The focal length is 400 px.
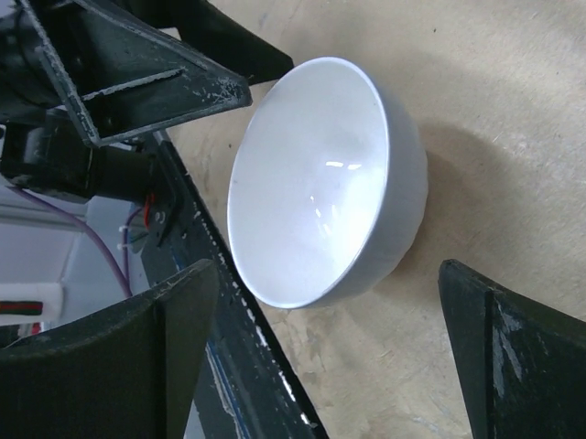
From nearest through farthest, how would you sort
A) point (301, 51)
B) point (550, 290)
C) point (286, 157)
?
point (550, 290)
point (286, 157)
point (301, 51)

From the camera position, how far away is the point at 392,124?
0.476 feet

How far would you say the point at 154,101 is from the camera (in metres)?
0.208

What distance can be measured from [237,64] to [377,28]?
102 mm

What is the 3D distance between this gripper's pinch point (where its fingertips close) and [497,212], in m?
0.084

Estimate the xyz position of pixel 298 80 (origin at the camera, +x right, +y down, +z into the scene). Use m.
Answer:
(0.003, -0.070, 0.201)

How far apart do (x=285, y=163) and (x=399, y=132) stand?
0.095 metres

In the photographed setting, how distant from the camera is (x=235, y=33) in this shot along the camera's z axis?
0.282 metres

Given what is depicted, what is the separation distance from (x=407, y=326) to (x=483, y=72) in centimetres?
13.2

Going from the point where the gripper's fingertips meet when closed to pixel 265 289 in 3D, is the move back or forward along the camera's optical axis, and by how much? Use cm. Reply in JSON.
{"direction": "forward", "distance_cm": 4.7}

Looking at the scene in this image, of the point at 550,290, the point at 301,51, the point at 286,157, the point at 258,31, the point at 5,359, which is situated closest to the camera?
the point at 5,359

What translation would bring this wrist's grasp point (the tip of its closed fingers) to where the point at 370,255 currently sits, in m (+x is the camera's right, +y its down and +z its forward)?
(0.016, -0.004, 0.001)

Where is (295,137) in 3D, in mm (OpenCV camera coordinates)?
(2, -46, 226)

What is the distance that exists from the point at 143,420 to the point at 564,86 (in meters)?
0.189

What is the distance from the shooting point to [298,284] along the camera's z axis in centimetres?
20.1

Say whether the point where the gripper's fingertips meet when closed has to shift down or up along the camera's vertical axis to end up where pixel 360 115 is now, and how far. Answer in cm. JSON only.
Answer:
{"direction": "up", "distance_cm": 7.1}

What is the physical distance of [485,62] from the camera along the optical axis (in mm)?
185

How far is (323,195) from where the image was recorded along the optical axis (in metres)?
0.236

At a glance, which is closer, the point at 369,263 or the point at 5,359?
the point at 5,359

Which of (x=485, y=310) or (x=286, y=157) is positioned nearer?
(x=485, y=310)

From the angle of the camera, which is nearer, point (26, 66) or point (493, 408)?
point (493, 408)

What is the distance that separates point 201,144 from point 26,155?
164 mm

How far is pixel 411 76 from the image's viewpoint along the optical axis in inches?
8.71

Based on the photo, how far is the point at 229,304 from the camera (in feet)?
1.107

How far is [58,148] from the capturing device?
0.421m

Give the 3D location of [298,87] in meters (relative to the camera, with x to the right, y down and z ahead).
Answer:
(0.003, -0.068, 0.205)
